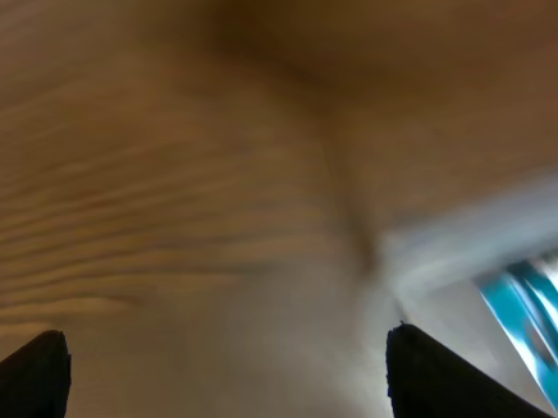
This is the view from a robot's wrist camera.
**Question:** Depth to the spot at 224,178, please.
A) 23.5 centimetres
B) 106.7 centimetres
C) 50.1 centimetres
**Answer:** A

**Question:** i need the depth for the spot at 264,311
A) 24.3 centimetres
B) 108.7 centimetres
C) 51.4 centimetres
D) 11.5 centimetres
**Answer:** A

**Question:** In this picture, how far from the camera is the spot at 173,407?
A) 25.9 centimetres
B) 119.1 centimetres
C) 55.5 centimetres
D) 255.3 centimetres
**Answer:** A

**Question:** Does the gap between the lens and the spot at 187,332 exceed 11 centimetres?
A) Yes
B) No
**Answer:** A

